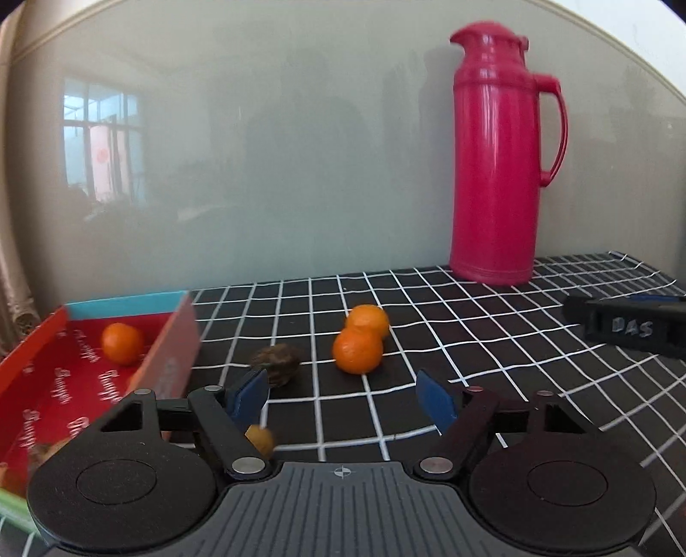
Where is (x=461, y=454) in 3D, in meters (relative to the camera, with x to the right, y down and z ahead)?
(0.027, 0.036, 0.064)

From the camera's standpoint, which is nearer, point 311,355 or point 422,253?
point 311,355

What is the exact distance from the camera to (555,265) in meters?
0.473

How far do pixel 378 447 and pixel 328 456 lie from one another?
0.032m

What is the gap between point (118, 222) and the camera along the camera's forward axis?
1.384 ft

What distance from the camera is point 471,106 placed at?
0.347 m

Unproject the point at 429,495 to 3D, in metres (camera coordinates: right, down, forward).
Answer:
(0.017, 0.038, 0.051)

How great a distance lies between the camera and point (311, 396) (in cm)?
23.6

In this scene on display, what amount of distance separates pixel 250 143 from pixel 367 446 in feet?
1.366

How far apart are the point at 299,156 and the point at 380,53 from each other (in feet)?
0.686

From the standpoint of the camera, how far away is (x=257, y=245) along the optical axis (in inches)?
18.59

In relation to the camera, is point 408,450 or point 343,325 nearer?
point 408,450

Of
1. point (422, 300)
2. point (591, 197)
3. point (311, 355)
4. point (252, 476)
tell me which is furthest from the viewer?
point (591, 197)

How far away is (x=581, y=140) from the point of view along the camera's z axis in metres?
0.456

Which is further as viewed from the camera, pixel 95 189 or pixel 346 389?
pixel 95 189

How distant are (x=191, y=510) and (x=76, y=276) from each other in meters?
0.613

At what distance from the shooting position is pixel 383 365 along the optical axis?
0.268 meters

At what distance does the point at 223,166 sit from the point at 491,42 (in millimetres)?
427

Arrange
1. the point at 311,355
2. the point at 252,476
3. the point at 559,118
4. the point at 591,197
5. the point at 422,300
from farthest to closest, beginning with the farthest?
the point at 591,197 → the point at 559,118 → the point at 422,300 → the point at 311,355 → the point at 252,476

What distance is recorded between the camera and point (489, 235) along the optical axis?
1.310ft

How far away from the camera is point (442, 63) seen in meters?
0.389

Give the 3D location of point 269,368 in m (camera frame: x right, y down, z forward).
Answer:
(-0.055, 0.054, 0.231)

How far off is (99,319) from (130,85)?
37.1 centimetres
